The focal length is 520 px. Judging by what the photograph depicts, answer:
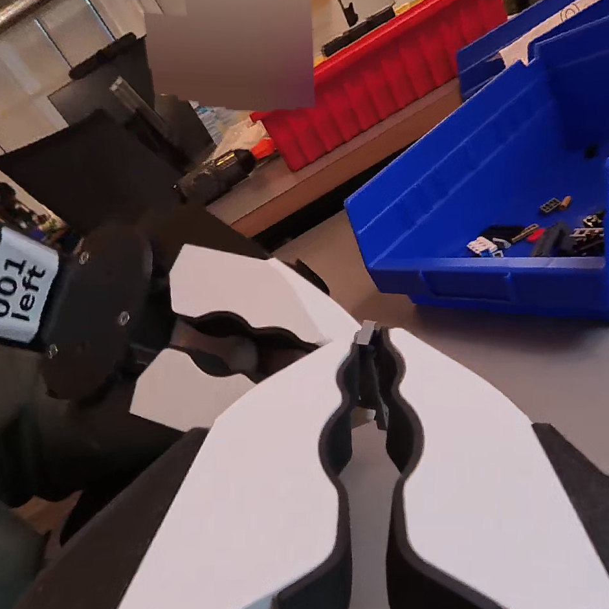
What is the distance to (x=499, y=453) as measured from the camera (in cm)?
8.3

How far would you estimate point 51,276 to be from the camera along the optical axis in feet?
0.77

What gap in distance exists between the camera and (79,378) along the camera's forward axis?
0.21m

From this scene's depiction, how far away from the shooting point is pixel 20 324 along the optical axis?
0.22 meters

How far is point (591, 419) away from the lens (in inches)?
9.45

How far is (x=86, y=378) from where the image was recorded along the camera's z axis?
0.688 feet

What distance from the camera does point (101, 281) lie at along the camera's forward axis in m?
0.22
